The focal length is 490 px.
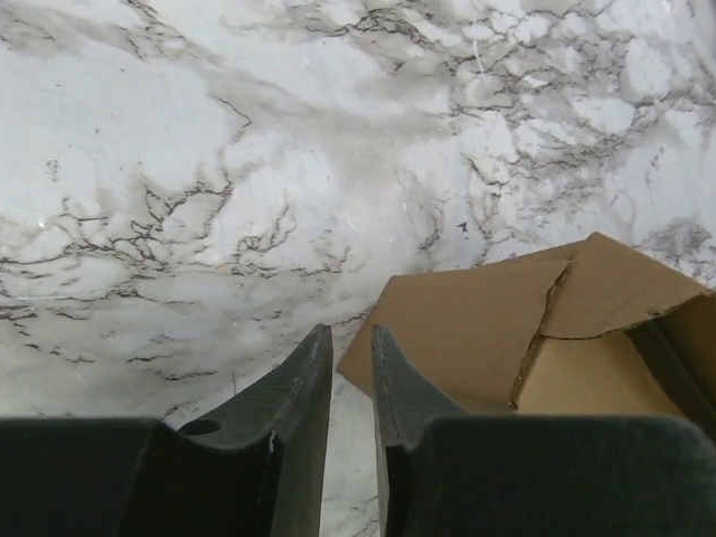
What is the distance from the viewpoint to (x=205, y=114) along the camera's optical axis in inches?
7.09

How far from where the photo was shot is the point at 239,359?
0.599 feet

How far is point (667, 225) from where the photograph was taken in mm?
362

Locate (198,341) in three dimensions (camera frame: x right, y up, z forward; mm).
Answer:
(-57, -26, 175)

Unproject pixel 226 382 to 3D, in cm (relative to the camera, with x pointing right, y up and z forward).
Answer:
(-4.8, -4.2, 17.9)

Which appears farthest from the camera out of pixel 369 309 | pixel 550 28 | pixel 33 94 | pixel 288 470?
pixel 550 28

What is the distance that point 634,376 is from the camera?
168 millimetres

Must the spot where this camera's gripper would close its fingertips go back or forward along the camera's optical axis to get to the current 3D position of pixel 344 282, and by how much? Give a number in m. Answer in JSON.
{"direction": "forward", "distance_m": 0.059}

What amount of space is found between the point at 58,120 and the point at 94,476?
15.8cm

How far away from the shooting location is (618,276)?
133 mm

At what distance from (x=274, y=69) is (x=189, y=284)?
9.2 cm

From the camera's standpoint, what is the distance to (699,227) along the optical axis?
0.392 meters

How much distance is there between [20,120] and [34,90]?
1.1 centimetres

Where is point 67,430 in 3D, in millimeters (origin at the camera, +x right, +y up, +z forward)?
(-20, -11, 34)

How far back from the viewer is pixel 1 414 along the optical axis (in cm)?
14.4

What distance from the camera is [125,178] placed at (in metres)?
0.165

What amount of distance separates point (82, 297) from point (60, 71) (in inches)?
2.84

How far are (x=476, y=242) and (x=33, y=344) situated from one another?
7.61 inches

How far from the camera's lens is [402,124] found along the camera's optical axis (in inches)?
9.01

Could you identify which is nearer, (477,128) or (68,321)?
(68,321)

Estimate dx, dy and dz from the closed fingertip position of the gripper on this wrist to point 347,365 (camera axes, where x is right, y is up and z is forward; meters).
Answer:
(-0.002, -0.020, 0.053)

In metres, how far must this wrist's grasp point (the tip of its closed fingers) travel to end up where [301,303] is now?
0.052

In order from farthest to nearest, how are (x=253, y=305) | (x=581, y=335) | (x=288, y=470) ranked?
(x=253, y=305), (x=581, y=335), (x=288, y=470)

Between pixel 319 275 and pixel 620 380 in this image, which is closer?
pixel 620 380

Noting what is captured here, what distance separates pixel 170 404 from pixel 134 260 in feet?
0.167

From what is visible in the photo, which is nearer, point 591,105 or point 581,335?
point 581,335

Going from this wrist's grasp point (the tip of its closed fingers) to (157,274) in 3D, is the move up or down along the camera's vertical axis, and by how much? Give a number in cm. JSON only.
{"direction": "up", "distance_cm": 1.8}
